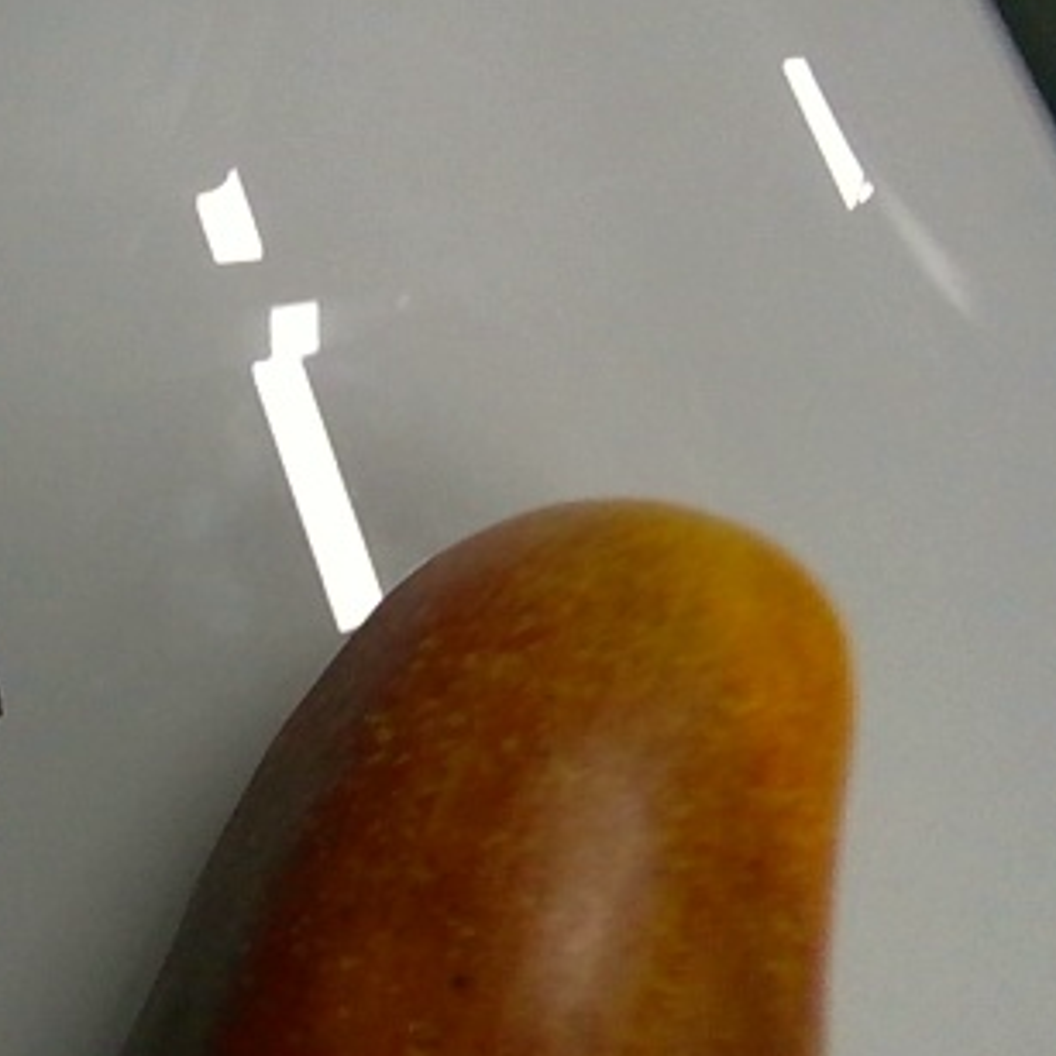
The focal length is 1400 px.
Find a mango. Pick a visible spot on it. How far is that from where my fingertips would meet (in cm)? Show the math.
Where the fingertips would meet: pixel (548, 666), depth: about 10.0 cm
Mango: pixel (510, 906), depth: about 11.6 cm
Ahead = object depth - fingertip depth = 11.6 - 10.0 = 1.6 cm
Right of the fingertips: about -0.2 cm
Down from the fingertips: about 2.4 cm
Distance = sqrt(ahead^2 + right^2 + down^2) = sqrt(1.6^2 + (-0.2)^2 + 2.4^2) = 2.9 cm
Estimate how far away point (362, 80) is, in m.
0.225
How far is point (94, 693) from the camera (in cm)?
17.5
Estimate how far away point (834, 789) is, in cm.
14.1
